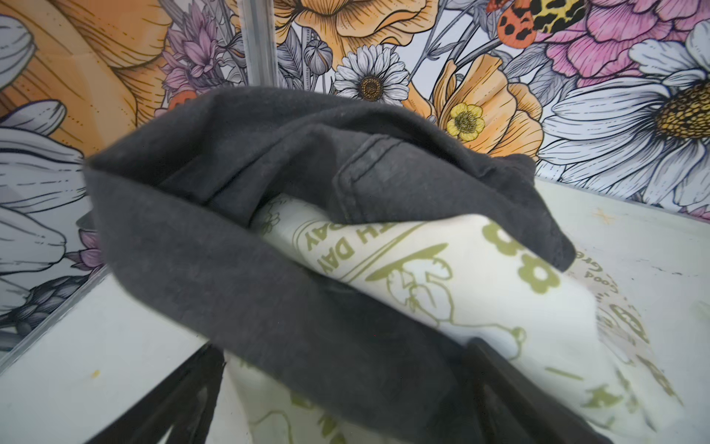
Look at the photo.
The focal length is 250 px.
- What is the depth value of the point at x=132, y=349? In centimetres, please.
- approx. 18.6 centimetres
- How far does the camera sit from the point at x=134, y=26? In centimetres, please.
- approx. 24.4 centimetres
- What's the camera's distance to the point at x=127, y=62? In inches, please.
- approx. 9.7 inches
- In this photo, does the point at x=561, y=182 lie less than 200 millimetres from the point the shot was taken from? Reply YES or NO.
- NO
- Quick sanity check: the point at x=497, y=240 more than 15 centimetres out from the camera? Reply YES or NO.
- NO
